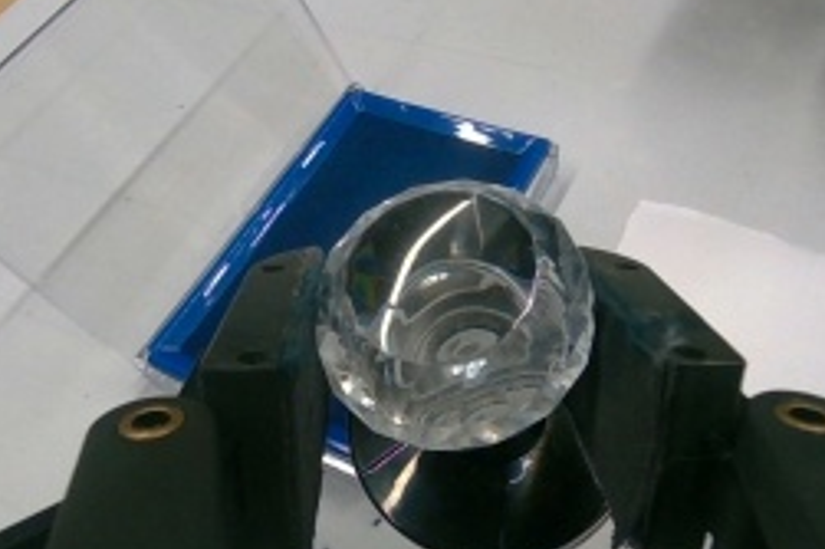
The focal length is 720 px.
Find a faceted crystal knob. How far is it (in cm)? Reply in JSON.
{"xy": [451, 330], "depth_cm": 9.6}
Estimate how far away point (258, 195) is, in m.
0.278
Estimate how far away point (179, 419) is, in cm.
7.8
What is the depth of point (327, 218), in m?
0.247
